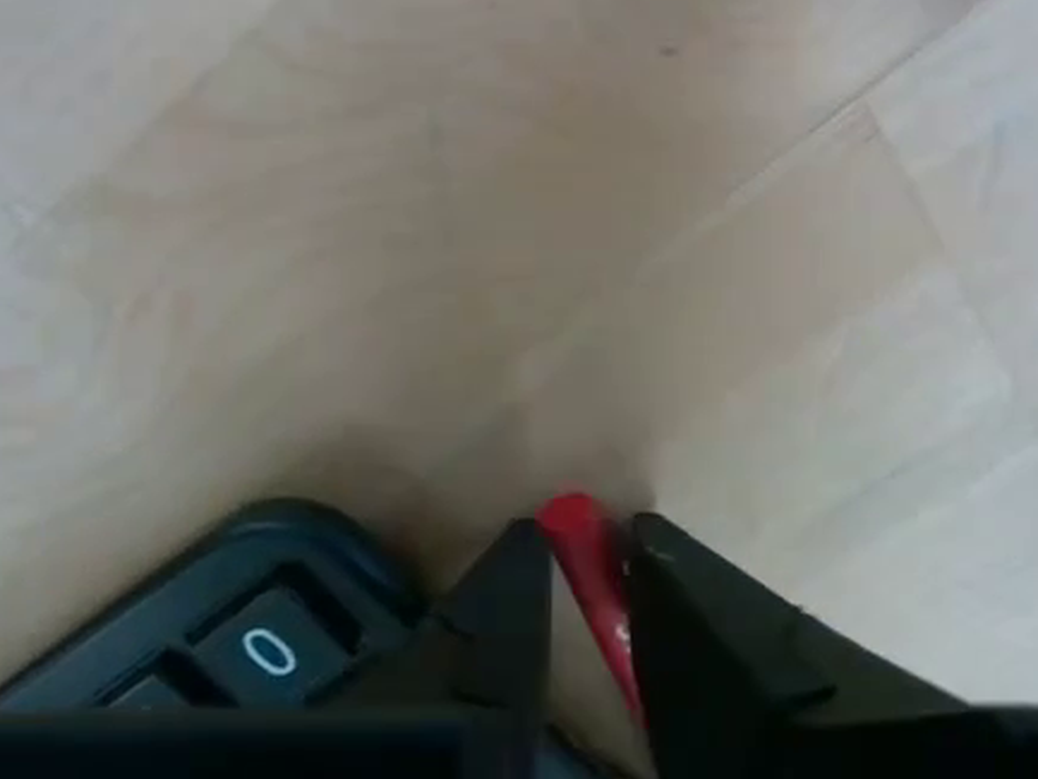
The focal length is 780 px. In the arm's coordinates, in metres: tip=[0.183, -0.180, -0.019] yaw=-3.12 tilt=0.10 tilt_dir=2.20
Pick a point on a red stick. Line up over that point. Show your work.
Red stick: at (574, 538)
Going straight down, the gripper lands at: (575, 555)
Gap right in the image ≈ -0.002 m
Gap up in the image ≈ 0.011 m
Image right, in the arm's axes = (cos(yaw), sin(yaw)) = (cos(-3.12), sin(-3.12)) = (-1.000, -0.022)
Image up, in the arm's axes = (-sin(yaw), cos(yaw)) = (0.022, -1.000)
Move = gap right · image right + gap up · image up = -0.002 · (-1.000, -0.022) + 0.011 · (0.022, -1.000) = (0.002, -0.011) m
Target = tip + move = (0.183, -0.180) + (0.002, -0.011) = (0.185, -0.191) m
Length of the move = √(0.002² + (-0.011)²) = 0.011 m
Lined up before the move (within 0.02 m)? 0.011 < 0.02, so yes
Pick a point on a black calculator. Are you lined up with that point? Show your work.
Black calculator: at (248, 653)
Going straight down, the gripper lands at: (575, 555)
Gap right in the image ≈ -0.041 m
Gap up in the image ≈ 0.000 m
Image right, in the arm's axes = (cos(yaw), sin(yaw)) = (cos(-3.12), sin(-3.12)) = (-1.000, -0.022)
Image up, in the arm's axes = (-sin(yaw), cos(yaw)) = (0.022, -1.000)
Move = gap right · image right + gap up · image up = -0.041 · (-1.000, -0.022) + 0.000 · (0.022, -1.000) = (0.041, 0.001) m
Target = tip + move = (0.183, -0.180) + (0.041, 0.001) = (0.224, -0.179) m
Length of the move = √(0.041² + 0.001²) = 0.041 m
Lined up (within 0.02 m)? 0.041 ≥ 0.02, so no
